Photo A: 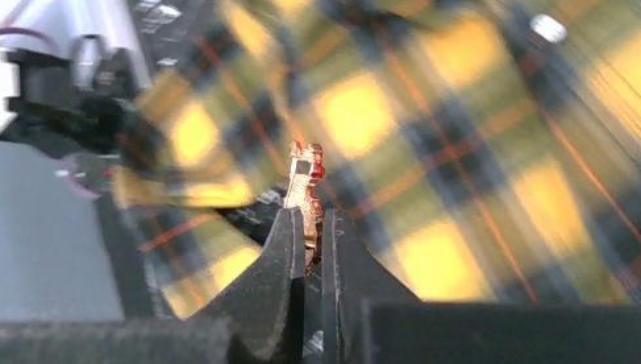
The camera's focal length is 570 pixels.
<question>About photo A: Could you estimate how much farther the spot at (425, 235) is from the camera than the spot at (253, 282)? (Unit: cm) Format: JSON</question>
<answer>{"value_cm": 31.6}</answer>
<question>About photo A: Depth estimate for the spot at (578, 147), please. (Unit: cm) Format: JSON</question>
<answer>{"value_cm": 32.5}</answer>
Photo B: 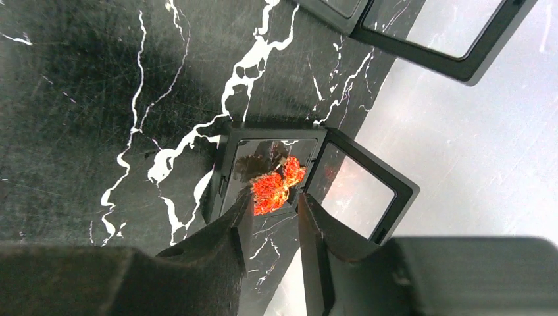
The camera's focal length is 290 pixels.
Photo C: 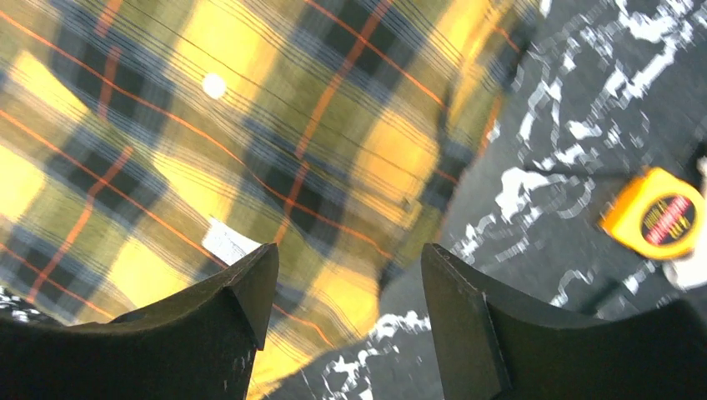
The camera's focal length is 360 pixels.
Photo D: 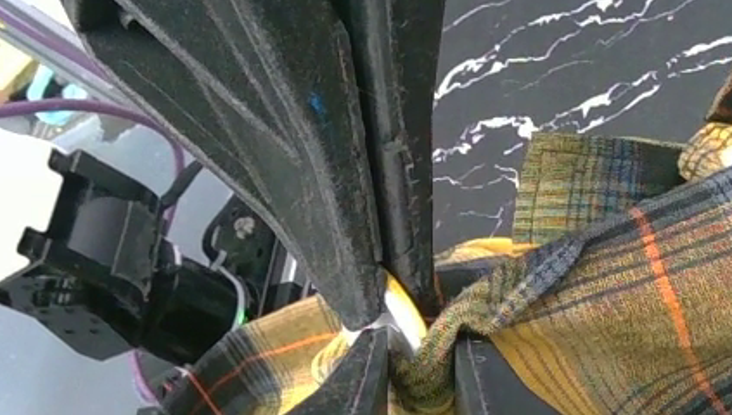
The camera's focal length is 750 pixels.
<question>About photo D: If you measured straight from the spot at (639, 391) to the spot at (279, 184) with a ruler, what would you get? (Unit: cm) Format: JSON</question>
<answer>{"value_cm": 8.6}</answer>
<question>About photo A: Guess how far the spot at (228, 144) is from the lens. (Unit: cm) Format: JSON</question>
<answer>{"value_cm": 53.5}</answer>
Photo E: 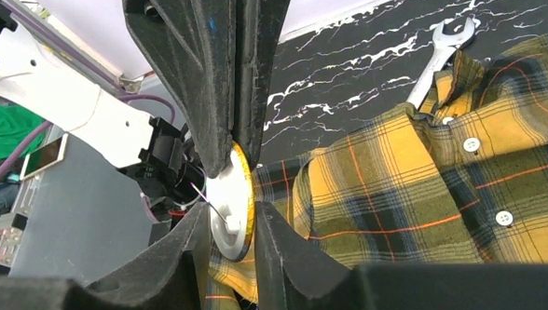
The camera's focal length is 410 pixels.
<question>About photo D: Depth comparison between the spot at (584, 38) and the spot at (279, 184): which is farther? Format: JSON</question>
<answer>{"value": "spot at (584, 38)"}</answer>
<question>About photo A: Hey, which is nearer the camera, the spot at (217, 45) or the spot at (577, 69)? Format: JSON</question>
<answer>{"value": "spot at (577, 69)"}</answer>
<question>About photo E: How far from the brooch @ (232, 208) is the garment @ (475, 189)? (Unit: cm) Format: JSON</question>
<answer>{"value_cm": 31.5}</answer>
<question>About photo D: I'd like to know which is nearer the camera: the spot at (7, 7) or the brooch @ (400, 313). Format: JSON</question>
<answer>{"value": "brooch @ (400, 313)"}</answer>
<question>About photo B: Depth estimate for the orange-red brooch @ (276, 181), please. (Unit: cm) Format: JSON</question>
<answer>{"value_cm": 17.5}</answer>
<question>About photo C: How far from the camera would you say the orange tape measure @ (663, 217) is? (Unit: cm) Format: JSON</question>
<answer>{"value_cm": 25.4}</answer>
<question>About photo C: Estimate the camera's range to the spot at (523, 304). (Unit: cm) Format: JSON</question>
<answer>{"value_cm": 8.1}</answer>
